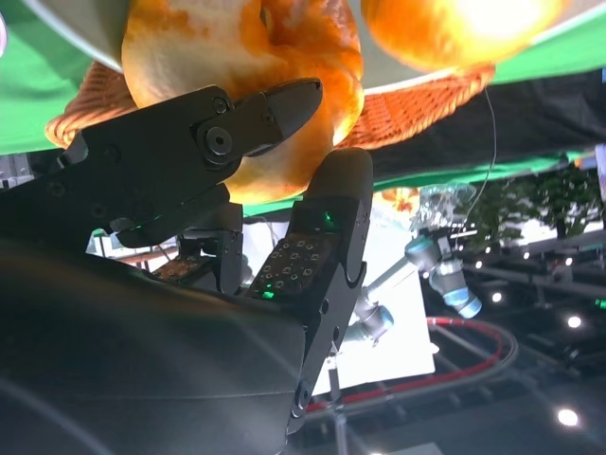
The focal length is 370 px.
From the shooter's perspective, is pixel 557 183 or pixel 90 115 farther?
pixel 557 183

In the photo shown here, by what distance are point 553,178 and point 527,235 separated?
698 millimetres

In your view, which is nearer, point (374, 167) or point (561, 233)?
point (374, 167)

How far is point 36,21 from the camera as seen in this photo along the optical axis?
0.735ft

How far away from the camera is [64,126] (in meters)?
0.196

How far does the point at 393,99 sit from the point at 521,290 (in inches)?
262.19

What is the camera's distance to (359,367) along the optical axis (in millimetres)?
2048

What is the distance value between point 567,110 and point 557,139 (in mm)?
77

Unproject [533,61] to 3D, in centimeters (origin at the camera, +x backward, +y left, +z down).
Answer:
(-44.5, -27.7, -20.2)

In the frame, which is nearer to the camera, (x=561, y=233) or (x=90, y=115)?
(x=90, y=115)

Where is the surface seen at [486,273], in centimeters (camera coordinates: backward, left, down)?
(-602.7, -294.4, 77.2)

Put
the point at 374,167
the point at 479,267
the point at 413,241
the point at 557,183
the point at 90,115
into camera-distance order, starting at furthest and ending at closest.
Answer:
1. the point at 479,267
2. the point at 557,183
3. the point at 413,241
4. the point at 374,167
5. the point at 90,115

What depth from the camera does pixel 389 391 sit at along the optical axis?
14.506ft

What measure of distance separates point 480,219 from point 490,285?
2293 mm

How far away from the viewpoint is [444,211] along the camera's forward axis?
3.214ft

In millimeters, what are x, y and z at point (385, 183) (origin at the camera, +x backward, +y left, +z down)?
(-907, -193, -106)

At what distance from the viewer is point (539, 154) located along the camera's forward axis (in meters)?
0.896

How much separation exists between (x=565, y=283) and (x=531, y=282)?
51.0 cm

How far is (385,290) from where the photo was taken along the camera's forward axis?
67.52 inches

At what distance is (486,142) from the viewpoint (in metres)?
0.892

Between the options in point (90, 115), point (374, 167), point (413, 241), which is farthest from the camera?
point (413, 241)

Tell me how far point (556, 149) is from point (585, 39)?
0.582 metres

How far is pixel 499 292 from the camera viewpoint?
5964mm
